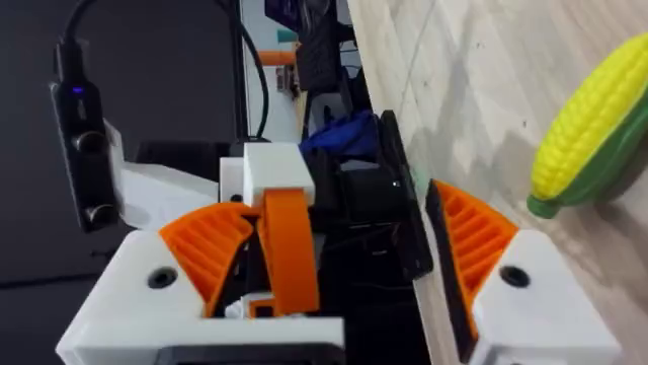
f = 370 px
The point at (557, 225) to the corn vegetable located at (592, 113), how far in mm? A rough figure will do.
about 83 mm
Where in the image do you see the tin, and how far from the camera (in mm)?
not in the image
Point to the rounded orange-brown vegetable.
not in frame
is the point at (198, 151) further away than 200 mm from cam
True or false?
true
